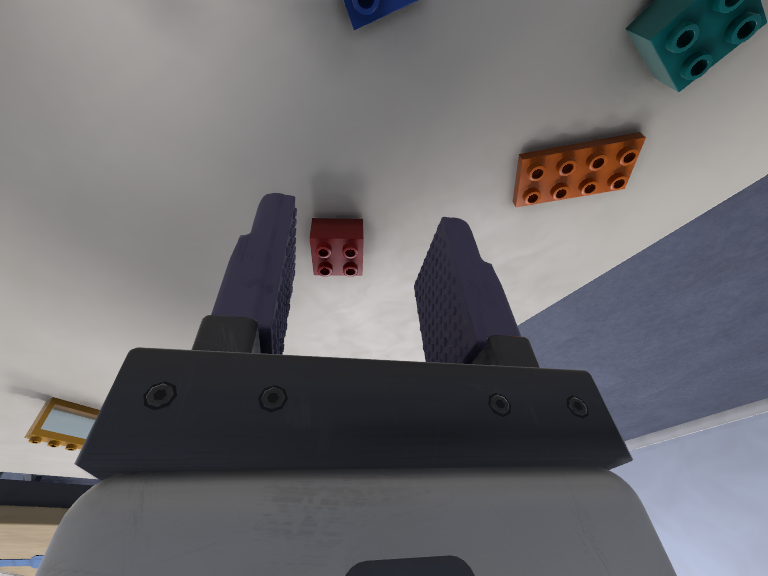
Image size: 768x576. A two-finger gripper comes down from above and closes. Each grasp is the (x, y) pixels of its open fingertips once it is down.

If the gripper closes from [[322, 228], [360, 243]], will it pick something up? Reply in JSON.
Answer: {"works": false, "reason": "too_narrow"}

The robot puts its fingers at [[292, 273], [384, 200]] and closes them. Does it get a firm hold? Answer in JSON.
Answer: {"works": true}

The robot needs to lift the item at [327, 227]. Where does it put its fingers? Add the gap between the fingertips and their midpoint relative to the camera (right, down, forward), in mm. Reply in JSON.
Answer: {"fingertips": [[295, 243], [379, 242]], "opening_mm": 53, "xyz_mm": [-30, -29, 222]}

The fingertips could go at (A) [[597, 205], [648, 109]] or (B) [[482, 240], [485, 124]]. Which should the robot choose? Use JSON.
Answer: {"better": "A", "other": "misses"}

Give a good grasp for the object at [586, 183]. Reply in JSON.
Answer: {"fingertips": [[562, 209], [585, 122]]}

